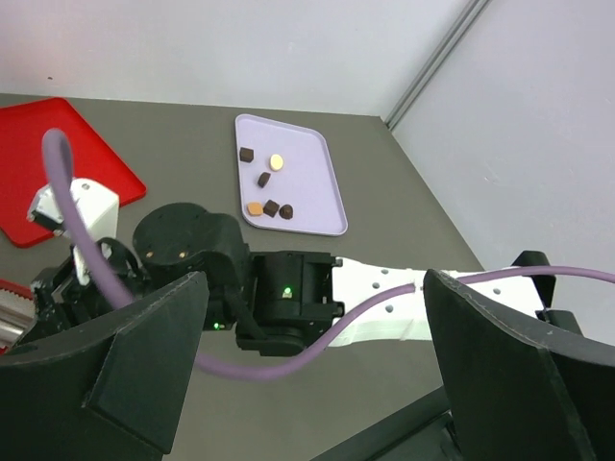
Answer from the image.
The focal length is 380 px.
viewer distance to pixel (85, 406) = 7.1cm
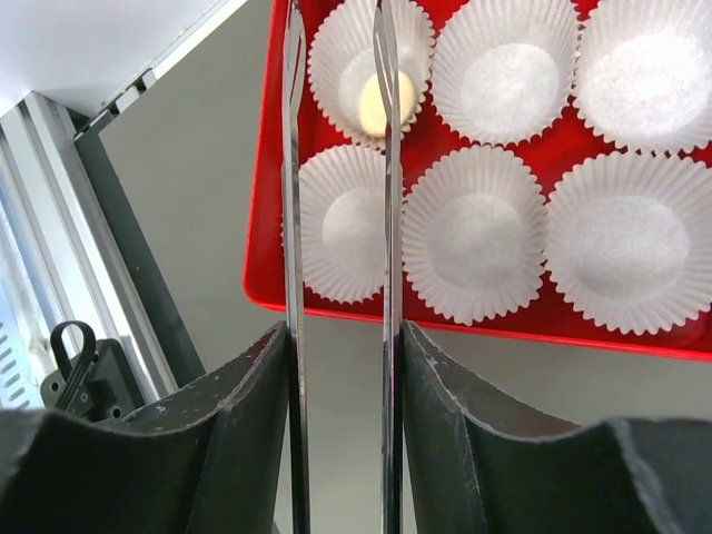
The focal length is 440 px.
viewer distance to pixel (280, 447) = 11.4cm
